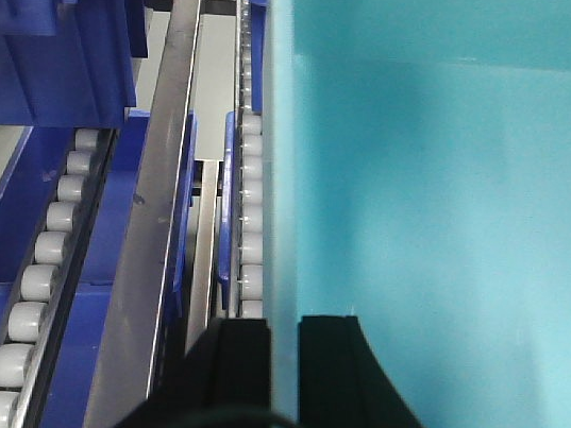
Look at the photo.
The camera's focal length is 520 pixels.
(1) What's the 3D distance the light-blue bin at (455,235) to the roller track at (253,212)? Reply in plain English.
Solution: The segment joining the light-blue bin at (455,235) and the roller track at (253,212) has a length of 302 millimeters.
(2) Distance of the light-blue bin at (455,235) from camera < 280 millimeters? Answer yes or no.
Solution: yes
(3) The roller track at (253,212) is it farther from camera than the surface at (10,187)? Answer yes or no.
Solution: no
